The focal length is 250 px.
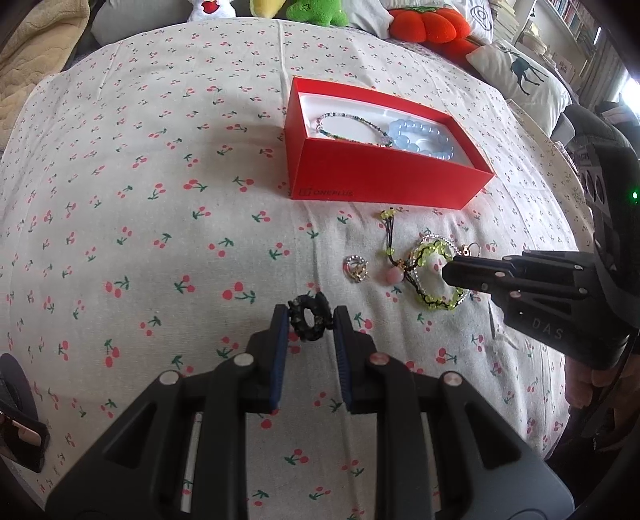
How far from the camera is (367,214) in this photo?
182 mm

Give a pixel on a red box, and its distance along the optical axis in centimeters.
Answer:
[383, 171], 16.1 centimeters

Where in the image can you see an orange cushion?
(430, 24)

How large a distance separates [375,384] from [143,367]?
12.2cm

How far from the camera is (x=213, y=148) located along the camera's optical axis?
17.9cm

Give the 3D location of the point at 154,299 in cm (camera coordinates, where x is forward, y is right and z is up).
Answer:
(12.2, -9.1, -2.7)

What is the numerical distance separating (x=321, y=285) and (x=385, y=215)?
3.07 inches

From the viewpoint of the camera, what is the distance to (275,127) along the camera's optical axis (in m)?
0.208

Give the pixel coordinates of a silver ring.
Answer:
(355, 269)

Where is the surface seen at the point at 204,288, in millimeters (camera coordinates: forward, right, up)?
(132, -61, -21)

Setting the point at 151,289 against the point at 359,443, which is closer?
the point at 359,443

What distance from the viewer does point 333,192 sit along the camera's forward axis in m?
0.176

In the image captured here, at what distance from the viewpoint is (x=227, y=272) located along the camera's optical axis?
0.457 feet

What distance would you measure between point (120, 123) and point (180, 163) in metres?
0.129

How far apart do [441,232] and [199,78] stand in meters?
0.326

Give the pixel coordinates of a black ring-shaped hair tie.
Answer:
[310,317]

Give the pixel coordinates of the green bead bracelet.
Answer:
(433,275)

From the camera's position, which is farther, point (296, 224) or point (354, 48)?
point (354, 48)

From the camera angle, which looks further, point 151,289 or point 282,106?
point 282,106

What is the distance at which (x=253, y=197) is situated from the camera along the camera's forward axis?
0.546 feet

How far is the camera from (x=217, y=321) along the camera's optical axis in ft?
0.416

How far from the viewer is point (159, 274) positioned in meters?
0.128
